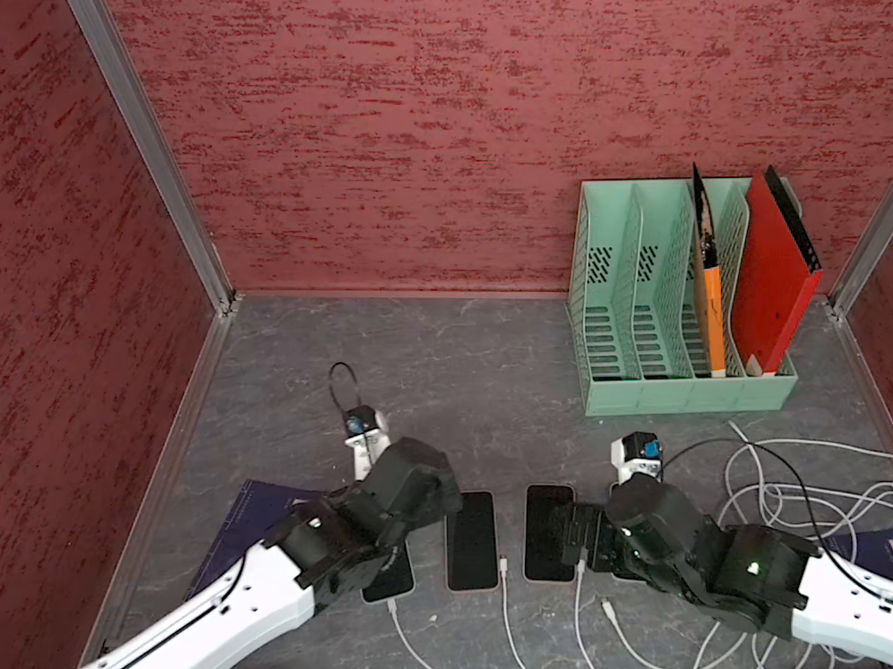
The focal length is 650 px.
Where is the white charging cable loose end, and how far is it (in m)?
(643, 659), 0.820 m
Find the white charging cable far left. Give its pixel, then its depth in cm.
(426, 666), 81.8 cm
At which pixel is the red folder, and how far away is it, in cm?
(777, 271), 93.0 cm
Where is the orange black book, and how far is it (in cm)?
(711, 305), 89.3 cm
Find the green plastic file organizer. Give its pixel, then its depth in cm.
(641, 344), 115.5 cm
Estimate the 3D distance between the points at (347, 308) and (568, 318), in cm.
41.2
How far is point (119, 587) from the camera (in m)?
0.931
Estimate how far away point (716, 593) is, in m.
0.545
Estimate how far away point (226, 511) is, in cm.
93.9
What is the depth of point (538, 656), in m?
0.829
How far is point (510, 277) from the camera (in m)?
1.240
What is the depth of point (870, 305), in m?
1.201
